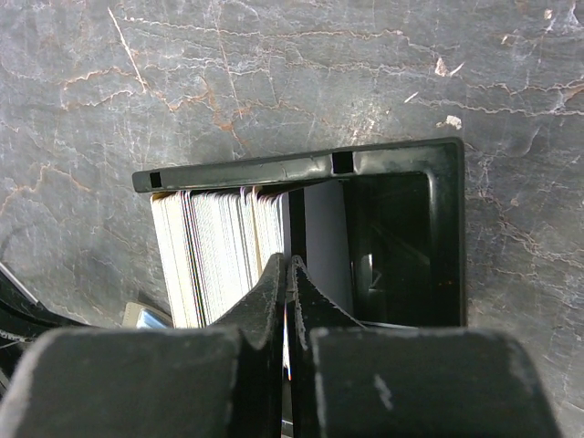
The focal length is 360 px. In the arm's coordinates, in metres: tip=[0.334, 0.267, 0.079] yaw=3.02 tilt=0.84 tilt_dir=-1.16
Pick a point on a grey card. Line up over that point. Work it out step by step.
Grey card: at (324, 242)
Going straight down, the gripper lands at: (311, 248)
Error right in the picture ≈ 0.003 m
Error up in the picture ≈ 0.001 m
Picture right, in the arm's axes = (cos(yaw), sin(yaw)) = (cos(3.02), sin(3.02)) = (-0.993, 0.121)
Picture up, in the arm's axes = (-sin(yaw), cos(yaw)) = (-0.121, -0.993)
Move = error right × picture right + error up × picture up = 0.003 × (-0.993, 0.121) + 0.001 × (-0.121, -0.993) = (-0.003, -0.001) m
Target = tip + move = (0.334, 0.267) + (-0.003, -0.001) = (0.331, 0.266) m
Distance to move = √((-0.003)² + (-0.001)²) = 0.003 m
Already lined up (within 0.02 m)? 0.003 < 0.02, so yes
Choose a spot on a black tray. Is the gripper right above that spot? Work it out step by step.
Black tray: at (301, 168)
Going straight down, the gripper lands at: (311, 248)
Error right in the picture ≈ 0.013 m (measured parallel to the ground, though from here the point appears left of the landing spot)
Error up in the picture ≈ 0.040 m
Picture right, in the arm's axes = (cos(yaw), sin(yaw)) = (cos(3.02), sin(3.02)) = (-0.993, 0.121)
Picture up, in the arm's axes = (-sin(yaw), cos(yaw)) = (-0.121, -0.993)
Move = error right × picture right + error up × picture up = 0.013 × (-0.993, 0.121) + 0.040 × (-0.121, -0.993) = (-0.018, -0.038) m
Target = tip + move = (0.334, 0.267) + (-0.018, -0.038) = (0.316, 0.229) m
Distance to move = √((-0.018)² + (-0.038)²) = 0.042 m
Lined up (within 0.02 m)? 0.042 ≥ 0.02, so no
